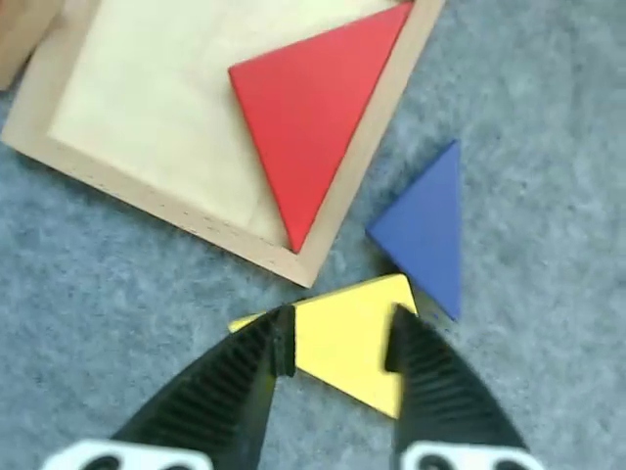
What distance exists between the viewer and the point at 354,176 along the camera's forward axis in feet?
0.513

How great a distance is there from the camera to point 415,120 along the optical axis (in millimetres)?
164

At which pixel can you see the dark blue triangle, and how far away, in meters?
(426, 235), 0.154 meters

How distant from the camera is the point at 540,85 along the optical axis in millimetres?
163

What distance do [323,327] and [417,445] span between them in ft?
0.264

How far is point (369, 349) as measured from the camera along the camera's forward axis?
0.517 ft

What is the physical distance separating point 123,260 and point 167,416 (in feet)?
0.321

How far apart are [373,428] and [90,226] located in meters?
0.131

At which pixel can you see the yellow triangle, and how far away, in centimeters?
[341,369], 15.8 centimeters

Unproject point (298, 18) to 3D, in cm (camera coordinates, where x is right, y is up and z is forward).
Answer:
(-0.9, 7.7, 15.7)

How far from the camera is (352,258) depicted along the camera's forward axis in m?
0.167

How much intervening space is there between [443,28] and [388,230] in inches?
3.01

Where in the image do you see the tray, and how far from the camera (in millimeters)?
(156, 195), 158 millimeters

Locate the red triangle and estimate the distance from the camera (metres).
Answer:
(308, 98), 0.153 metres

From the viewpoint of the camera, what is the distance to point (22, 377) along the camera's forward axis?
16.7 centimetres

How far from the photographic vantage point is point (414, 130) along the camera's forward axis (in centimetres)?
16.4

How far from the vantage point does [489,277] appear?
0.168 metres

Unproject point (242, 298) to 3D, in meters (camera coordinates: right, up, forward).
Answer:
(-0.032, -0.024, 0.167)
